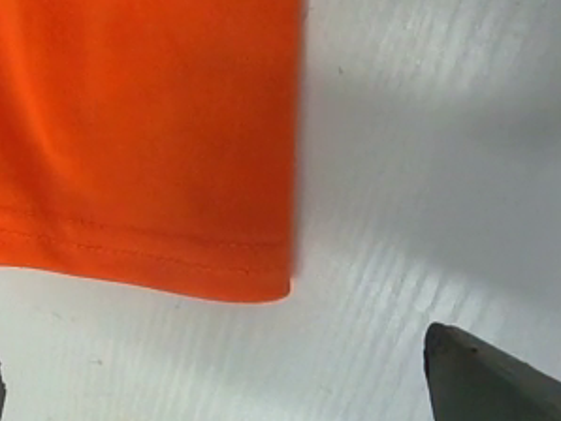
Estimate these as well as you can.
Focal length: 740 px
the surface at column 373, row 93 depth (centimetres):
19
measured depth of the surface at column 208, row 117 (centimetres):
20
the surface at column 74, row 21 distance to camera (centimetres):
20
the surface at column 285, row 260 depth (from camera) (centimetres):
20
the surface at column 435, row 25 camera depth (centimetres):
18
